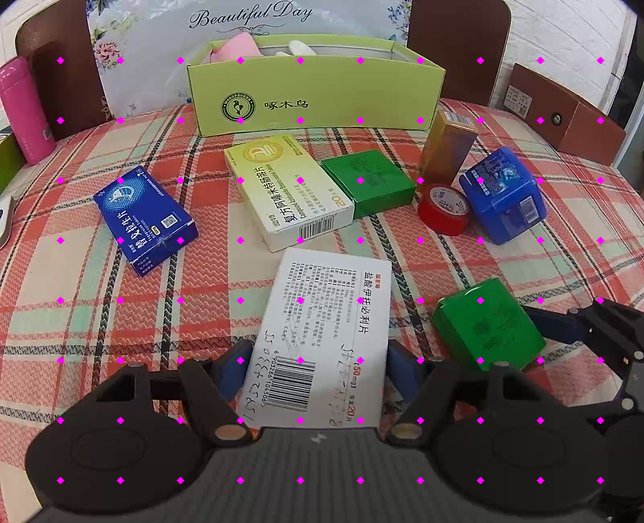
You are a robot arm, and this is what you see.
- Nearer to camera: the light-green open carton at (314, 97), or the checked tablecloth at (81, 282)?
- The checked tablecloth
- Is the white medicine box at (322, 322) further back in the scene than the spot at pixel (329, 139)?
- No
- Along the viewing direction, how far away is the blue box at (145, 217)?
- 0.193 m
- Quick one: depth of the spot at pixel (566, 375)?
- 0.153 m
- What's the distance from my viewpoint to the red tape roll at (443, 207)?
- 0.217 m
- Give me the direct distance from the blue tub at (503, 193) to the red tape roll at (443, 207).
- 0.051 m
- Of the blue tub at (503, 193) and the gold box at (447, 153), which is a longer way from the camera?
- The gold box
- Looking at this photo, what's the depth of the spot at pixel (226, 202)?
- 0.230 m
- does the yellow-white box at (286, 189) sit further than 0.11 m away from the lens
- Yes
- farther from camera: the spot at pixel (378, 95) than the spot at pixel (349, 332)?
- Yes
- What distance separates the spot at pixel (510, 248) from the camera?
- 0.224 m
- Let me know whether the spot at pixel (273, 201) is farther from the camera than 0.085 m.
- Yes
